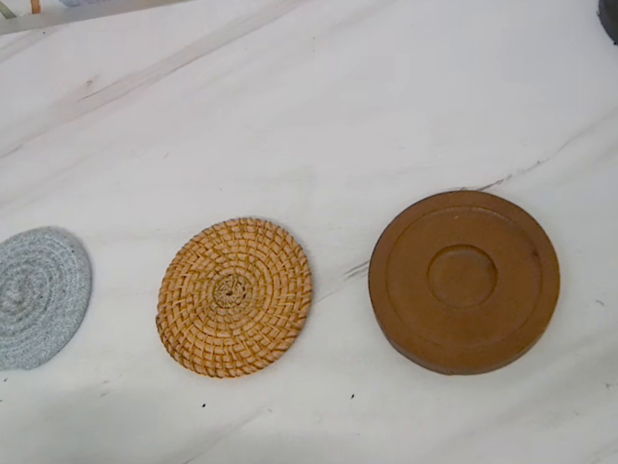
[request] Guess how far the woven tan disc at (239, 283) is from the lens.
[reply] 37.3 cm or so.
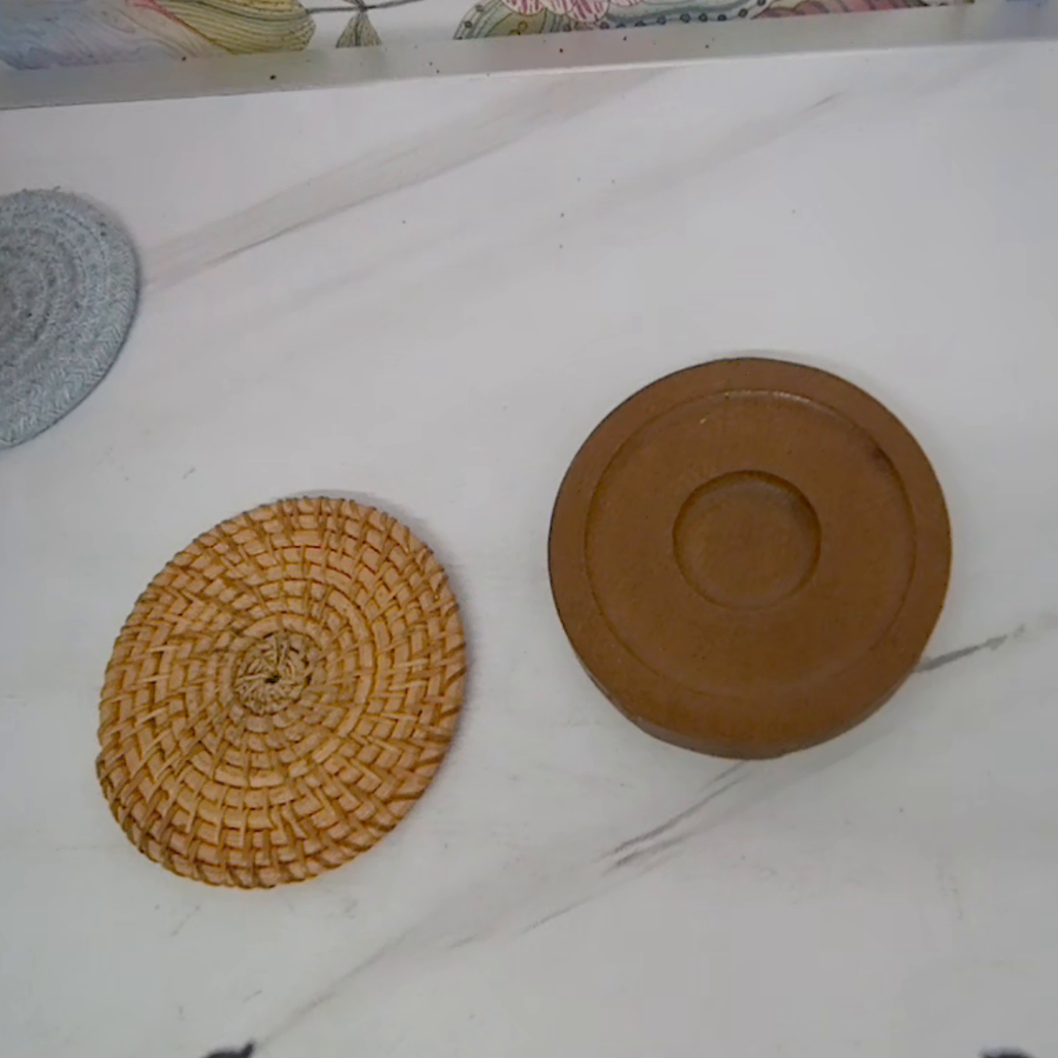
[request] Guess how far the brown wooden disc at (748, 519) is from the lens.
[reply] 26.2 cm or so.
